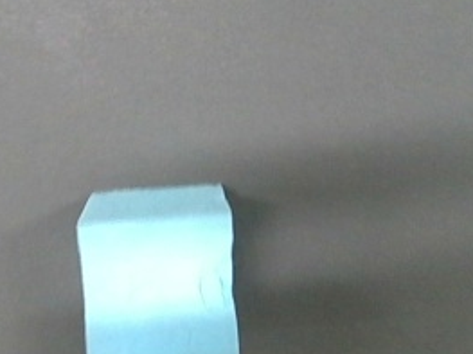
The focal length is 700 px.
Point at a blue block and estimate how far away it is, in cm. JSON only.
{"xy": [153, 243], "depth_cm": 25.2}
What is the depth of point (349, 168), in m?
0.31
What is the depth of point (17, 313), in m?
0.32
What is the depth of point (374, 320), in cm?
32.0
